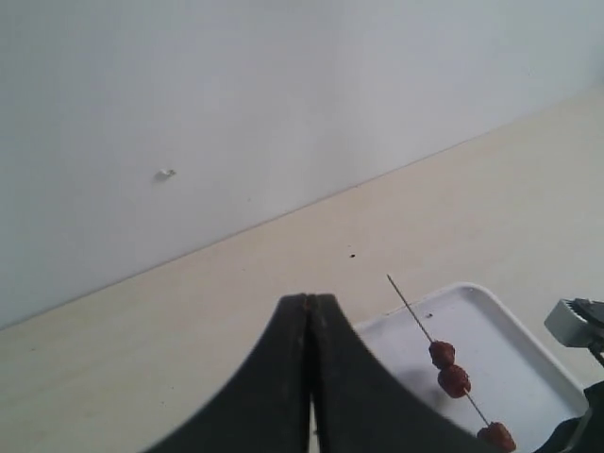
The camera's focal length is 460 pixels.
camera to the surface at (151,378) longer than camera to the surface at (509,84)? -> no
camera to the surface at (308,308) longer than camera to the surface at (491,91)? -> no
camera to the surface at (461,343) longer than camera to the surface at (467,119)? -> no
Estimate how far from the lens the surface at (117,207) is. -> around 495 mm
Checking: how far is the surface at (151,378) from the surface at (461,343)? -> around 309 mm
